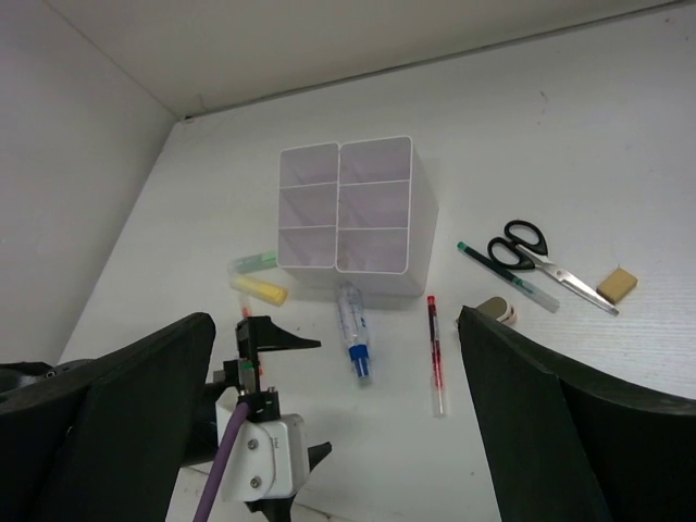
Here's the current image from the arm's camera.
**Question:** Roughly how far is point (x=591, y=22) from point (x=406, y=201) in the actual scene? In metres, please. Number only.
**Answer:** 0.413

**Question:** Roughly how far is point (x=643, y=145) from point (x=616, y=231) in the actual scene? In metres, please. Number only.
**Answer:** 0.122

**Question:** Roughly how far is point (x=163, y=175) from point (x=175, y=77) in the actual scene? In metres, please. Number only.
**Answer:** 0.223

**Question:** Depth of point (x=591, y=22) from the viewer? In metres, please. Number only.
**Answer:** 0.627

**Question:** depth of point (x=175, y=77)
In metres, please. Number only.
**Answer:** 0.959

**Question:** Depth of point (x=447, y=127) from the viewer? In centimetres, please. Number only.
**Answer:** 65.3

